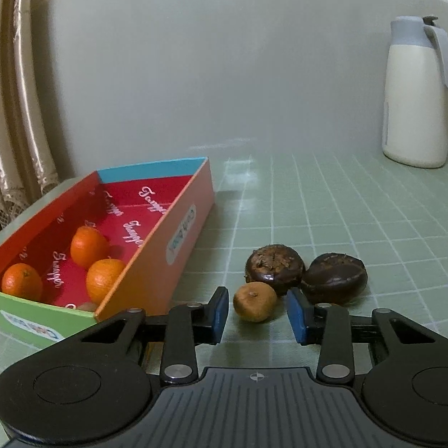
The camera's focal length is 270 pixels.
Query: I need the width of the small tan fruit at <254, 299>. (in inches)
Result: 1.0 inches
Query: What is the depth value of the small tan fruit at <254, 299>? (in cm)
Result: 15.5 centimeters
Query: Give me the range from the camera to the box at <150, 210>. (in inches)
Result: 12.4 inches
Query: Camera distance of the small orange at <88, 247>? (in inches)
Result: 8.0 inches
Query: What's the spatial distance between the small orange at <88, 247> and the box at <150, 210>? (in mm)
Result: 120 millimeters
